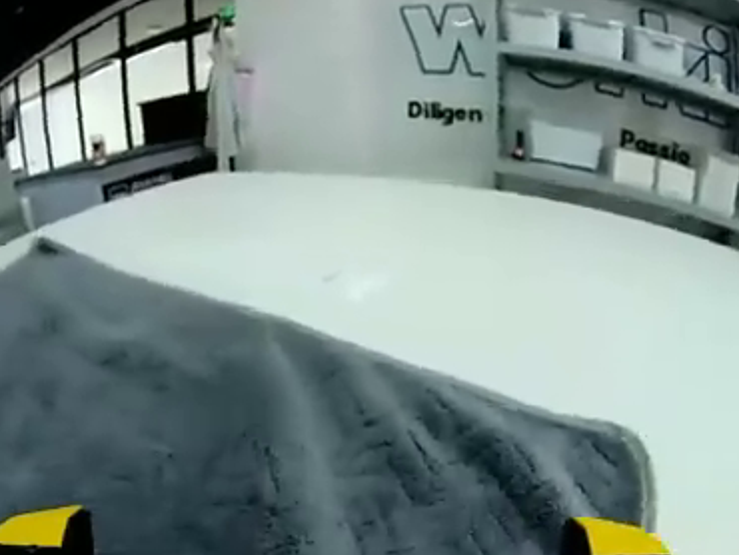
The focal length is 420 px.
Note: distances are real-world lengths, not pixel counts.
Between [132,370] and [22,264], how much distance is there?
38.3 cm

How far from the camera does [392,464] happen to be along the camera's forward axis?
176 mm

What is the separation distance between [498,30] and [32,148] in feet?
20.444

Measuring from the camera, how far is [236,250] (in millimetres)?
484

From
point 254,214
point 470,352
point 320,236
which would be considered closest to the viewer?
point 470,352

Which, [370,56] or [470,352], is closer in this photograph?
[470,352]

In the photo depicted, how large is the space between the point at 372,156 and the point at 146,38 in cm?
294.5

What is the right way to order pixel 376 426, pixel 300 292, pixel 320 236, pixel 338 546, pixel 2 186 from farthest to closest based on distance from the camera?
pixel 2 186, pixel 320 236, pixel 300 292, pixel 376 426, pixel 338 546

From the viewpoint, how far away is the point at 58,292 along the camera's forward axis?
0.345 metres

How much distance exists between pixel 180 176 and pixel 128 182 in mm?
411

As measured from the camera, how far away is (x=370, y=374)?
24.8 cm

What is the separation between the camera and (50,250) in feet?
1.545

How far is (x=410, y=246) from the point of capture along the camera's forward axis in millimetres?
499

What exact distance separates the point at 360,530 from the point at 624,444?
14.7 cm

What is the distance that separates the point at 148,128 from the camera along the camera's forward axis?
366.1cm

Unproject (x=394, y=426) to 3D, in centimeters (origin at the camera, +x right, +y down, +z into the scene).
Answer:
(1.4, 7.4, 20.2)

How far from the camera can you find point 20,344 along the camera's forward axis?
25.6 centimetres

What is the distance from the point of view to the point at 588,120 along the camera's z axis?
211.9cm

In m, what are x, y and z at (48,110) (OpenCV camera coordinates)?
(-4.296, -2.522, 4.295)

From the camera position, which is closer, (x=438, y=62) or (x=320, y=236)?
(x=320, y=236)

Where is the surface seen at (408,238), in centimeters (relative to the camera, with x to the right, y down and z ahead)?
(4.9, -4.9, 53.0)

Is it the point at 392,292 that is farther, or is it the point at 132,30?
the point at 132,30

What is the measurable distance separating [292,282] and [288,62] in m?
2.556
